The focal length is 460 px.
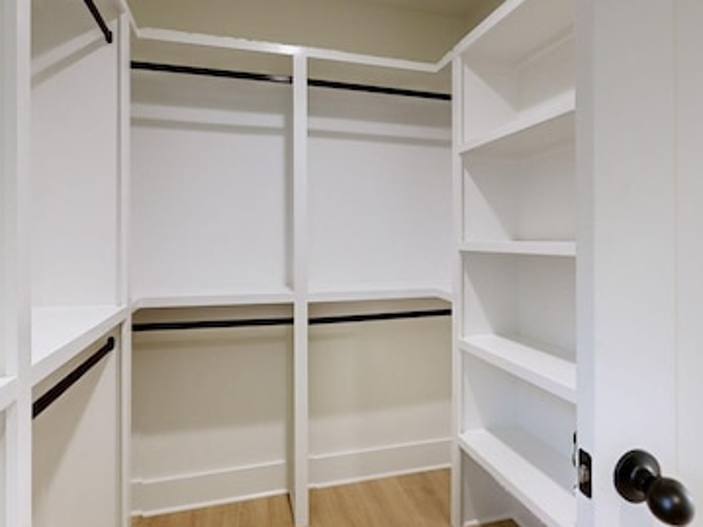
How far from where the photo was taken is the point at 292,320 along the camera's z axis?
6.56ft

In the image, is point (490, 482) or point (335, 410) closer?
point (490, 482)

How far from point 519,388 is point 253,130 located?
5.29 feet

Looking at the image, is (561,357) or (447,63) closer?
(561,357)

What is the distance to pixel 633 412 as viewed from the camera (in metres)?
0.50

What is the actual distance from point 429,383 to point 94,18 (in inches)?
80.8

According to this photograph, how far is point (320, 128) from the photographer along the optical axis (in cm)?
216

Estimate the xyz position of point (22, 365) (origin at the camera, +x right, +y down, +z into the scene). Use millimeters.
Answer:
(-460, 140, 684)

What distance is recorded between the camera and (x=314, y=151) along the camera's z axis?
7.10 feet

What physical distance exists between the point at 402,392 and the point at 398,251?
724 millimetres

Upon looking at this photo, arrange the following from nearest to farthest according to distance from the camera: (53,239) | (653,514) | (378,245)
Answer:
(653,514) → (53,239) → (378,245)

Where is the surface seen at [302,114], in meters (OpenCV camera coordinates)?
(-0.19, -0.61, 1.83)

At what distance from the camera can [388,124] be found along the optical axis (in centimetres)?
223

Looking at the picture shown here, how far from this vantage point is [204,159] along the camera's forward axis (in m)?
2.06

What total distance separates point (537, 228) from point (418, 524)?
1.31 m

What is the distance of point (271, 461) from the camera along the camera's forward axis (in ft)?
7.26

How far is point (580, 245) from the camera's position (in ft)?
1.68

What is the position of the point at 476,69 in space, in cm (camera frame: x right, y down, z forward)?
(51, -78, 175)

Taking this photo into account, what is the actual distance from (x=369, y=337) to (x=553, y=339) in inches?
36.4

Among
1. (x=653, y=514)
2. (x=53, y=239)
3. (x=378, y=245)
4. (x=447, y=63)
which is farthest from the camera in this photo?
(x=378, y=245)

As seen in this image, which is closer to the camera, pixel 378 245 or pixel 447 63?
pixel 447 63

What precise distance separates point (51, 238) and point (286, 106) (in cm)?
113

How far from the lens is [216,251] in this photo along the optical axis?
2.10m
